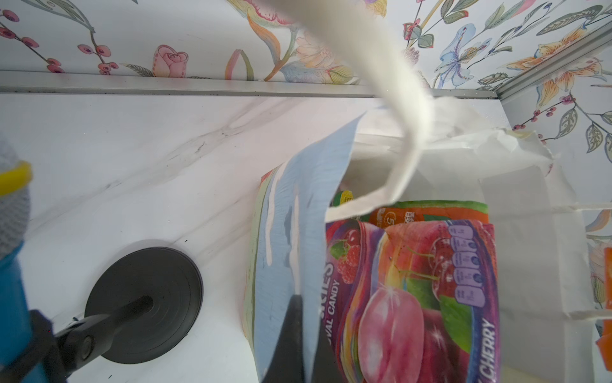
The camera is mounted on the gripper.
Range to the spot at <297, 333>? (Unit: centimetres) It's about 7.1 cm away.
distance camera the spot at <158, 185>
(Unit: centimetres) About 28.9 cm.
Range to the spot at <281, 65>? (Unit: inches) The camera is 15.4 in from the spot at <281, 65>.
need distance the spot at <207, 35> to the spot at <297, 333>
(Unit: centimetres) approx 36.7 cm
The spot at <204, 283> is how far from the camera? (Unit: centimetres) The camera is 28.0 cm from the spot at <204, 283>.
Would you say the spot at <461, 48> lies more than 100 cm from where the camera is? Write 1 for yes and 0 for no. 0
